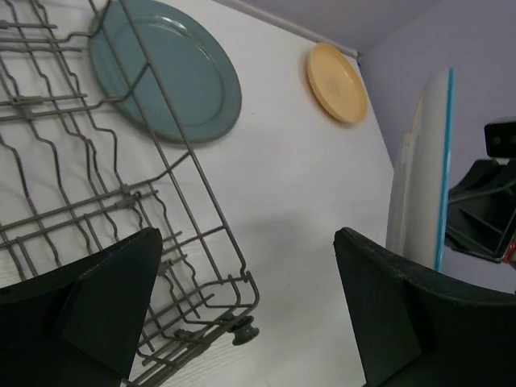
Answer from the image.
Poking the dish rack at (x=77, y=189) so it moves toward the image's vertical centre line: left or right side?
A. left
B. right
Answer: A
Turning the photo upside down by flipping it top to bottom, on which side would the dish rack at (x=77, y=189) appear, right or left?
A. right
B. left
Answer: B
